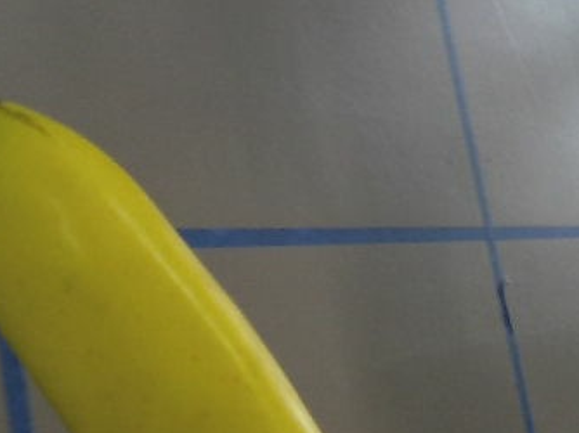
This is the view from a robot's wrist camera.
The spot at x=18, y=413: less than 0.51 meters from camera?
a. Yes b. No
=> a.
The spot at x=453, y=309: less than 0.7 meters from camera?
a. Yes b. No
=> a.
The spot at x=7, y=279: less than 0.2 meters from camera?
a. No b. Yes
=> b.
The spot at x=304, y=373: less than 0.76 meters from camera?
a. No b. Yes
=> b.
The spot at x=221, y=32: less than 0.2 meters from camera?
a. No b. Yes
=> a.
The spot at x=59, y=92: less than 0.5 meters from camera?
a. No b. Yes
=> b.
